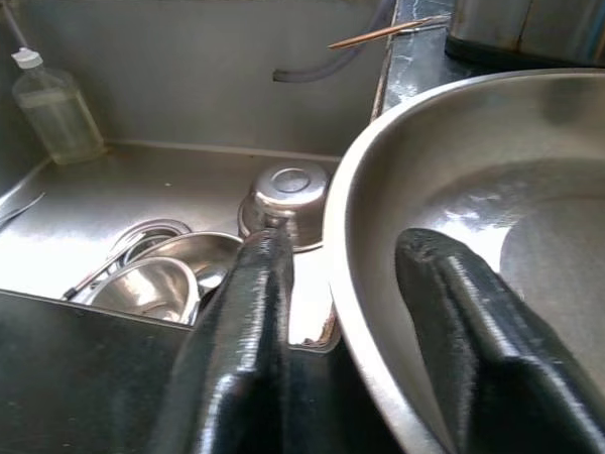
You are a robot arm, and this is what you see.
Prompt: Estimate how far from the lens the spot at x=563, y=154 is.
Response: It's 17.5 centimetres away.

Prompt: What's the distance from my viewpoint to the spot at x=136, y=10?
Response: Somewhere near 50.0 centimetres.

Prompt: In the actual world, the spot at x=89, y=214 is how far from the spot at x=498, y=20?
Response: Around 52.4 centimetres, point to point.

